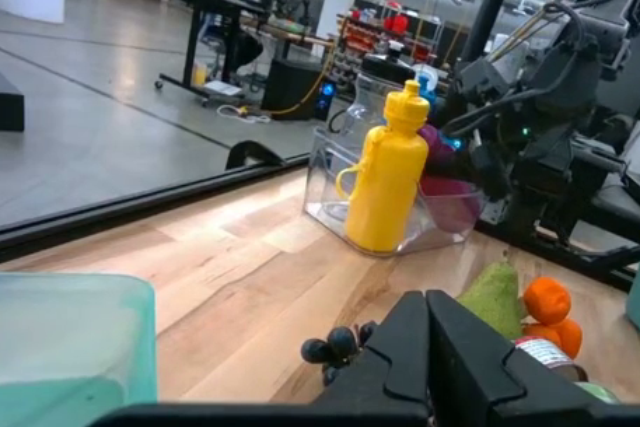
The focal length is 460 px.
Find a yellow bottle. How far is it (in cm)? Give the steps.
Position in the image: (388, 168)
Endpoints: (359, 247), (406, 81)
Size in the image = sqrt((406 - 359)^2 + (247 - 81)^2) = 173 px
Actual size ≈ 19.4 cm
Depth = focal length * actual size / size in the image = 460 * 19.4 / 173 = 51.6 cm
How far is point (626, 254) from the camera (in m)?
0.711
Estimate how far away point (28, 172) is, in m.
2.069
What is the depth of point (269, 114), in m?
4.070
